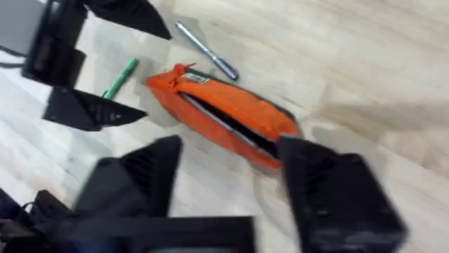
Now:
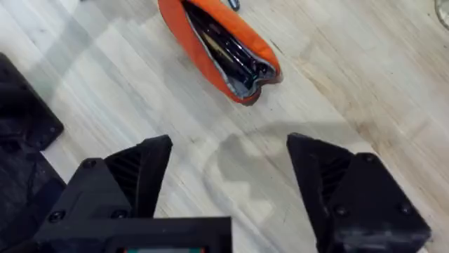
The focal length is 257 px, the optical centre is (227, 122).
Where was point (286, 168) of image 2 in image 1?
hidden
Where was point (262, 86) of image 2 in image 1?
hidden
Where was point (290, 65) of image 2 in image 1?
[313, 116]
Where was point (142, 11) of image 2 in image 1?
[150, 111]
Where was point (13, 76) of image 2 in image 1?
[58, 209]
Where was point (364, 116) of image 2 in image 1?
[425, 146]
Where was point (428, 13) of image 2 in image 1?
out of view
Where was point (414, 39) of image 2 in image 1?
out of view
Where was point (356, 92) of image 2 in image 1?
[403, 121]
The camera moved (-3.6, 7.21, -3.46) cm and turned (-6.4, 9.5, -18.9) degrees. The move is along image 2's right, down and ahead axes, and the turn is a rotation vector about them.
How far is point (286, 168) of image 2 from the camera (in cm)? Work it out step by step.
Same point in image 1: hidden, so can't triangulate
Estimated depth ≈ 42.1 cm
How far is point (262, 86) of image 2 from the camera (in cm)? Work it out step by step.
Same point in image 1: hidden, so can't triangulate
Estimated depth ≈ 42.2 cm
